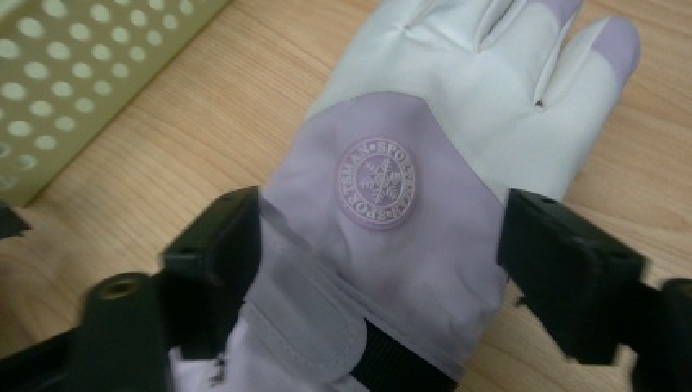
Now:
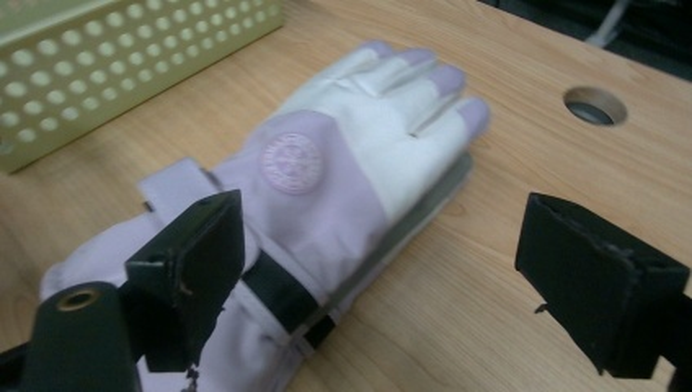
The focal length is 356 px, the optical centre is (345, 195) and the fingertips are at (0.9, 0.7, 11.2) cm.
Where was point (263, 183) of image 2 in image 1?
[347, 223]
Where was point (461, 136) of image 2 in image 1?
[609, 91]
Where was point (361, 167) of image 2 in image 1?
[471, 167]
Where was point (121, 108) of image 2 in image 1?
[121, 101]
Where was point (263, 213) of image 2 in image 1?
[357, 264]
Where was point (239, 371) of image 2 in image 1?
out of view
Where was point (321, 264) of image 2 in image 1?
[452, 326]
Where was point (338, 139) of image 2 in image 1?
[431, 130]
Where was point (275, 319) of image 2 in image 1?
out of view
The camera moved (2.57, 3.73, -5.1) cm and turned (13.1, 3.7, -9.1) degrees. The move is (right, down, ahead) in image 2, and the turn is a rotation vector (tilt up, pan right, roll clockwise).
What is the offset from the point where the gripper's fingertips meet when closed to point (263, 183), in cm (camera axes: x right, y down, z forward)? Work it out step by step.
Match in image 1: (347, 223)
Lens distortion: small
With the camera's turn undone = (347, 223) rotated by (-13.1, -3.7, 9.1) degrees = (312, 306)
Shift in y = 306 - 183 = 123 px
Pixels from centre = 306 - 195 = 111 px
Depth = (focal length × move down - pixels from centre × move ahead) / shift = (356 × 3.73 - 111 × (-5.1)) / 123 = (1327.88 - (-566.1)) / 123 = 1893.98 / 123 = 15.4 cm
Right of the camera = (x - centre x) × depth / focal length = (263 - 345) × 15.4 / 356 = -3.5 cm
Down from the camera = (y - centre y) × depth / focal length = (183 - 195) × 15.4 / 356 = -0.5 cm
Offset = (right, down, depth) - fingertips = (-3.5, -0.5, 15.4) - (0.9, 0.7, 11.2) = (-4.4, -1.2, 4.2) cm
Is that point where the fingertips would close? no
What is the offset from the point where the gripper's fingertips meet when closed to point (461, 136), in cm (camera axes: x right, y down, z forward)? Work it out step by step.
Match in image 1: (609, 91)
Lens distortion: small
With the camera's turn undone = (609, 91) rotated by (-13.1, -3.7, 9.1) degrees = (575, 215)
Shift in x = 575 - 461 = 114 px
Pixels from centre = 575 - 345 = 230 px
Depth = (focal length × move right - pixels from centre × move ahead) / shift = (356 × 2.57 - 230 × (-5.1)) / 114 = (914.92 - (-1173)) / 114 = 2087.92 / 114 = 18.3 cm
Right of the camera = (x - centre x) × depth / focal length = (461 - 345) × 18.3 / 356 = 6.0 cm
Down from the camera = (y - centre y) × depth / focal length = (136 - 195) × 18.3 / 356 = -3.0 cm
Offset = (right, down, depth) - fingertips = (6.0, -3.0, 18.3) - (0.9, 0.7, 11.2) = (5.1, -3.7, 7.1) cm
Is that point where the fingertips would close? no
